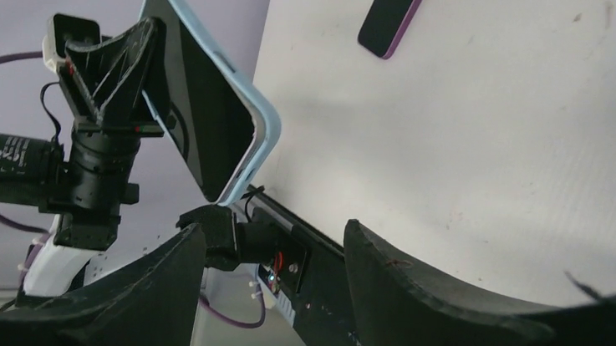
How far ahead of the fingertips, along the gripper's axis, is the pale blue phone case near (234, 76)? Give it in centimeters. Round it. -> about 8 centimeters
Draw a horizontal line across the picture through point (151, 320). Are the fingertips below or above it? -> above
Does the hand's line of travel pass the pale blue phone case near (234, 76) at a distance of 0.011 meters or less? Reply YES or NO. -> NO
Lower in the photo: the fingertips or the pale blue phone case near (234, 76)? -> the fingertips
